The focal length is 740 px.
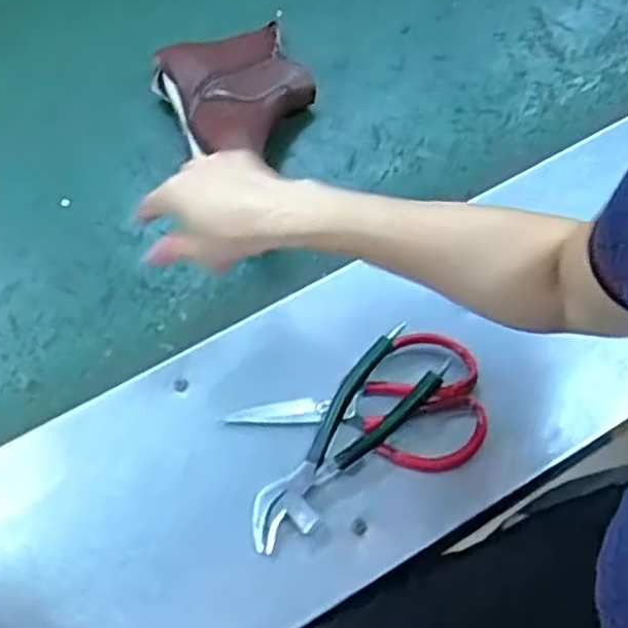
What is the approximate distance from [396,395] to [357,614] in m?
0.160

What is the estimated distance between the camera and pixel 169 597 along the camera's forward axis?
1.826 feet

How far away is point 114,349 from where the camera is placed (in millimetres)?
671

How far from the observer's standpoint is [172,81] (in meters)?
0.734

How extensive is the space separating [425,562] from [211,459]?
0.177 m

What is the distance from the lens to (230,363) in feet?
2.055

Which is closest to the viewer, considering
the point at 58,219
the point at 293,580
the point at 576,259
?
the point at 576,259

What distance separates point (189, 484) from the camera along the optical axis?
58.7 centimetres

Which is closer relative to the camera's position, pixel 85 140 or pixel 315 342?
pixel 315 342

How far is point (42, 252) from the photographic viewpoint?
716 millimetres

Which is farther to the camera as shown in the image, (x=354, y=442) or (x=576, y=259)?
(x=354, y=442)

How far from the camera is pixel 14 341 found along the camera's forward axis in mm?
681

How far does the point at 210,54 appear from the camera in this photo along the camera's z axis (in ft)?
2.481

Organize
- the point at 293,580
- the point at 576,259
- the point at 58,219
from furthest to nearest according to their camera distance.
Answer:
the point at 58,219
the point at 293,580
the point at 576,259

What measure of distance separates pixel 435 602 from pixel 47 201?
1.678ft

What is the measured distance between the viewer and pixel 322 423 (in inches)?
22.96

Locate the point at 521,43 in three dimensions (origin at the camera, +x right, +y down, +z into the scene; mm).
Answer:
(232, -301, 801)

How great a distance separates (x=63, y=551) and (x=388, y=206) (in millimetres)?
348

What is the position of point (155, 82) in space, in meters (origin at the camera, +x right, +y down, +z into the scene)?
(-0.164, -0.240, 0.755)

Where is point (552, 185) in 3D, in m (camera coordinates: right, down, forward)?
(0.224, -0.121, 0.688)

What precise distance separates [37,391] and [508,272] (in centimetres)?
41.7

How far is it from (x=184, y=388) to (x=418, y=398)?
19.1 cm

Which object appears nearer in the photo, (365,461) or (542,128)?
(365,461)
